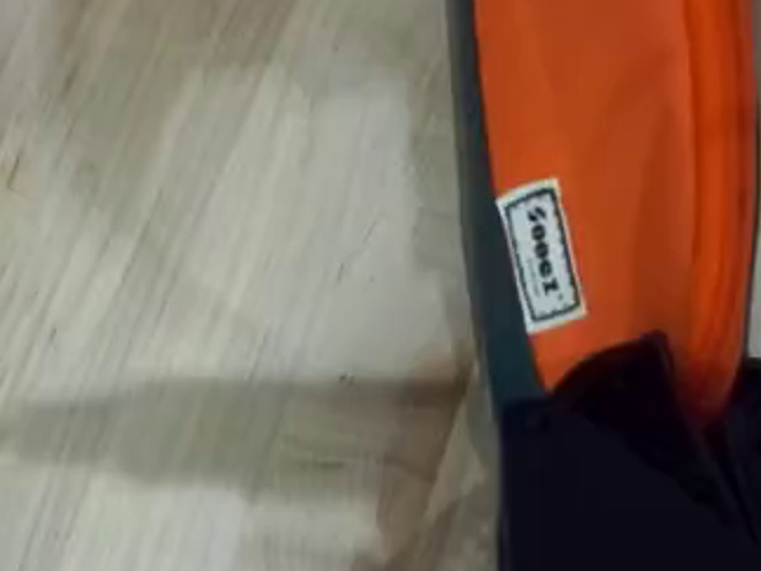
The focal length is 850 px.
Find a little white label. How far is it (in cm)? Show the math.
Position in the image: (539, 231)
Edge pixels: (527, 187), (558, 324)
Size in the image = √((558 - 527)² + (324 - 187)²) = 140 px
Real size ≈ 3.6 cm
Depth = focal length × real size / size in the image = 850 × 3.6 / 140 = 21.9 cm
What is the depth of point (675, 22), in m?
0.19
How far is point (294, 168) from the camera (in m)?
0.27
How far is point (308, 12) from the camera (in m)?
0.28
